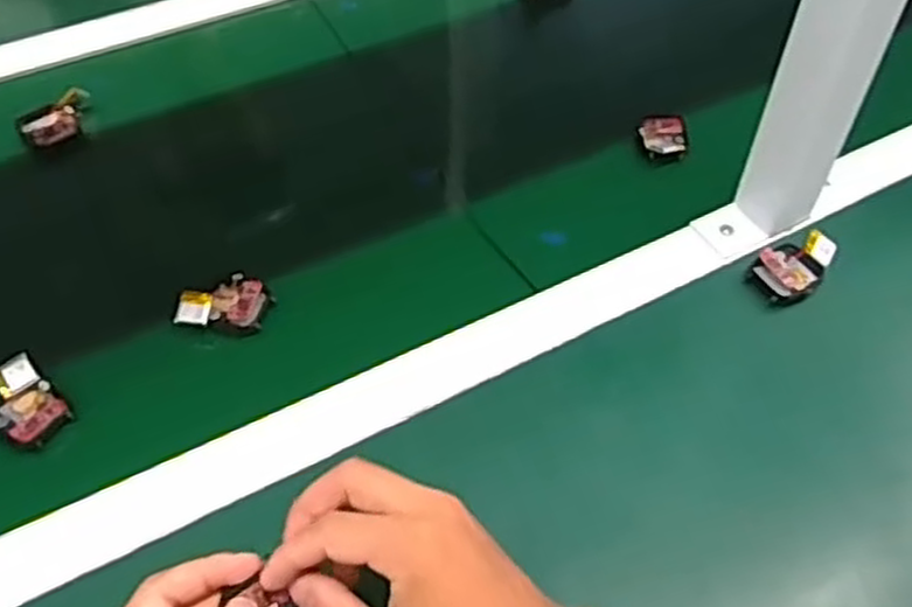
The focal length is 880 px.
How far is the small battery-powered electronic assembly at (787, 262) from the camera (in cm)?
59.0
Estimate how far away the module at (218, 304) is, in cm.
56.2
